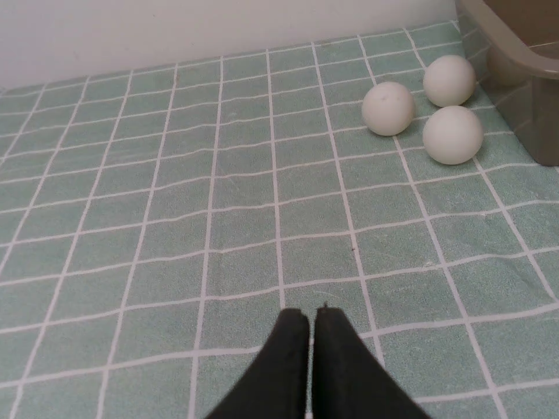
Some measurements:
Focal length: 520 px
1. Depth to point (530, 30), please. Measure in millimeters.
About 453 mm.
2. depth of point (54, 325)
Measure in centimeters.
I'd say 30.8 cm.
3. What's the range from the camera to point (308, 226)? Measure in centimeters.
Estimated at 34.1 cm.
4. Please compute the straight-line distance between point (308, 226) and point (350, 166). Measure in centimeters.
That's roughly 6.8 cm.
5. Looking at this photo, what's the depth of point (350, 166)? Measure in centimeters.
I'd say 38.2 cm.
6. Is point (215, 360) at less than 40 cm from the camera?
Yes.
